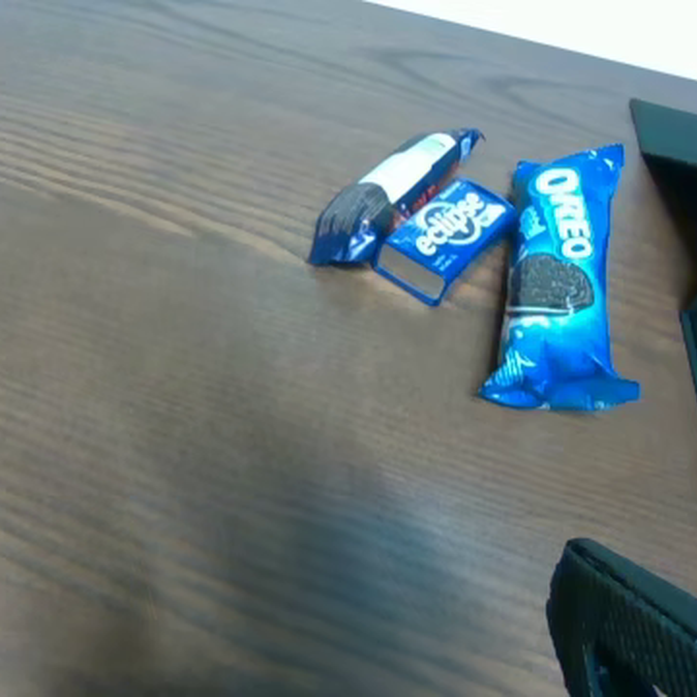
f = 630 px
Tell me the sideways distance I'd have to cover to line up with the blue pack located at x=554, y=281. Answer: right 126 millimetres
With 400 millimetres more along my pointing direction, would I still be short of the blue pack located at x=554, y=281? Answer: no
